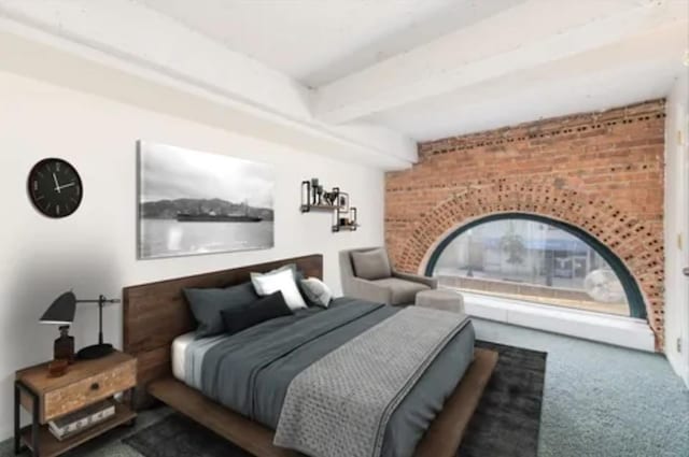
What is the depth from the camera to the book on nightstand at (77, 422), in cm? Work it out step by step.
Opposite edges: (50, 432), (115, 406)
Real span across the line of sight ≈ 41.8 cm
Apparent span = √((115 − 50)² + (432 − 406)²) = 70 px
Focal length ≈ 320 px
Depth = focal length × real span ÷ apparent span = 320 × 41.8 ÷ 70 = 191.1 cm
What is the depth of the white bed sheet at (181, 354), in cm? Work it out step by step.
Opposite edges: (190, 332), (181, 380)
Real span across the line of sight ≈ 36.7 cm
Apparent span = √((190 − 181)² + (380 − 332)²) = 49 px
Depth = focal length × real span ÷ apparent span = 320 × 36.7 ÷ 49 = 239.7 cm
